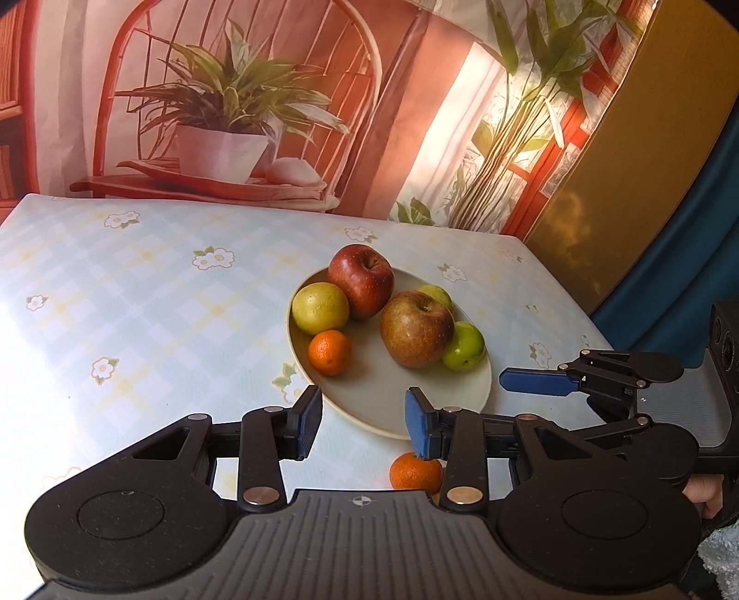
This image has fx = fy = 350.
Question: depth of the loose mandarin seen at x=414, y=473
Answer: 21.0 cm

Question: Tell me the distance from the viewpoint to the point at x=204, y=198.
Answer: 48.1 cm

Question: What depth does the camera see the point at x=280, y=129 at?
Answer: 44.3 cm

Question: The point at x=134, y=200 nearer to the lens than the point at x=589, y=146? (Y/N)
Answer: Y

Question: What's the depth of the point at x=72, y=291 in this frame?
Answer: 23.5 cm

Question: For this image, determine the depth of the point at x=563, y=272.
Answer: 80.4 cm

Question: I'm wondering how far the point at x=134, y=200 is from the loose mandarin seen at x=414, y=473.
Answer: 43.4 cm

